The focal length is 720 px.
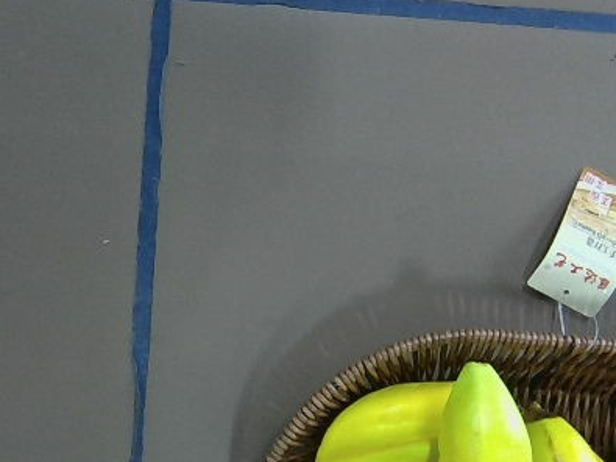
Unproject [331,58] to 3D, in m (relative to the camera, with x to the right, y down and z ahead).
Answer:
(0.012, -0.090, 0.383)

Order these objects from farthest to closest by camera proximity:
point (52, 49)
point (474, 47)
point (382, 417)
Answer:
point (474, 47) > point (52, 49) > point (382, 417)

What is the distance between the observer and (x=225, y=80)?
0.377 metres

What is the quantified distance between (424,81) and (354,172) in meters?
0.060

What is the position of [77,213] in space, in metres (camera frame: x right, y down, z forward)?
(-0.121, -0.009, 0.372)

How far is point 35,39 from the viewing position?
365mm

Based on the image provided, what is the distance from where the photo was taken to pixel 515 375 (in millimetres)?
381

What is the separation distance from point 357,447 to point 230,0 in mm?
232

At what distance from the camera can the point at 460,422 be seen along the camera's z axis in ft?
0.995

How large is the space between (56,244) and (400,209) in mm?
183

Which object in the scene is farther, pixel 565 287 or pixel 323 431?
pixel 565 287

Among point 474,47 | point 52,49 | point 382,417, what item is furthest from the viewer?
point 474,47

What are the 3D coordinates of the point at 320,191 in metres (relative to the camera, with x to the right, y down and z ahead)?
(0.006, -0.021, 0.385)

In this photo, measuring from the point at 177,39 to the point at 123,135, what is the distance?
0.185 feet

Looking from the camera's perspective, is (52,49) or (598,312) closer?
(52,49)

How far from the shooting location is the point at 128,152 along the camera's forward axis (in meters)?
0.373

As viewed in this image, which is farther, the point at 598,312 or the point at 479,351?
the point at 598,312

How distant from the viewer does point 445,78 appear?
0.390 metres

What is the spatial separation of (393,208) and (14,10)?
222 mm

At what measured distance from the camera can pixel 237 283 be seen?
38.3 centimetres

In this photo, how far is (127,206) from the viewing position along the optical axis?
1.229 feet

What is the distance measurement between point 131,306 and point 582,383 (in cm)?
24.2

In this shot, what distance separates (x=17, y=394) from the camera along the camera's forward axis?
14.69 inches
